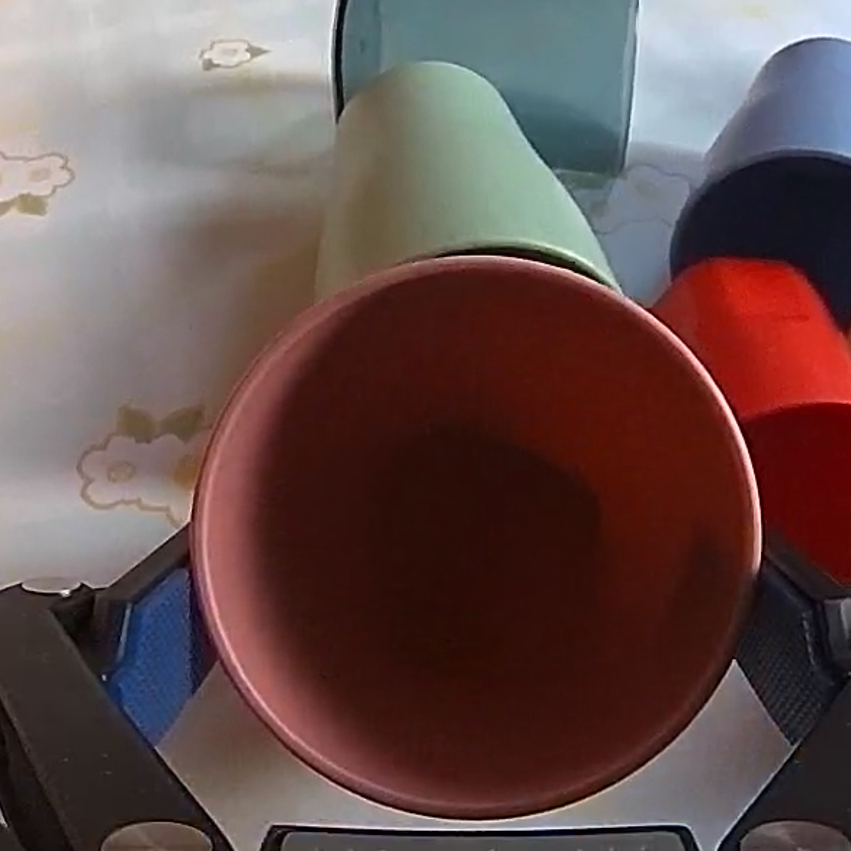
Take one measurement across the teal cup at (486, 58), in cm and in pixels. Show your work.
True size ~ 8.5 cm
Edge pixels: (334, 46), (633, 70)
Apparent size = sqrt((633 - 334)**2 + (70 - 46)**2) = 300 px
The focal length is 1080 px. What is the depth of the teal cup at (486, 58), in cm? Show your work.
Distance from the camera = focal length * true size / apparent size = 1080 * 8.5 / 300 = 30.6 cm
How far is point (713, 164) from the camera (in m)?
0.254
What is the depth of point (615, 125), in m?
0.303
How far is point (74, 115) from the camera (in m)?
0.345
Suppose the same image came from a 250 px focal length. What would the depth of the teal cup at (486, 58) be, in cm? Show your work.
Distance from the camera = focal length * true size / apparent size = 250 * 8.5 / 300 = 7.1 cm
